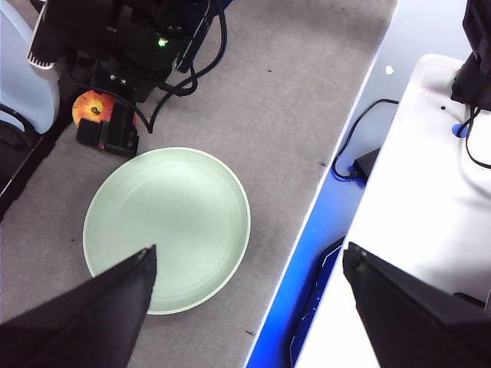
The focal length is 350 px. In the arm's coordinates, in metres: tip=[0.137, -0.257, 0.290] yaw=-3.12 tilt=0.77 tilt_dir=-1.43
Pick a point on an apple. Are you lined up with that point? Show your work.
Apple: pixel (92, 106)
Spot straight below the gripper: (280, 306)
Offset right in the image ≈ -0.219 m
Offset up in the image ≈ 0.231 m
Image right, in the arm's axes = (cos(yaw), sin(yaw)) = (cos(-3.12), sin(-3.12)) = (-1.000, -0.022)
Image up, in the arm's axes = (-sin(yaw), cos(yaw)) = (0.022, -1.000)
Move = offset right * image right + offset up * image up = -0.219 * (-1.000, -0.022) + 0.231 * (0.022, -1.000) = (0.224, -0.226) m
Target = tip + move = (0.137, -0.257) + (0.224, -0.226) = (0.361, -0.483) m
Length of the move = sqrt(0.224^2 + (-0.226)^2) = 0.318 m
Lined up (within 0.02 m)? 0.318 >= 0.02, so no
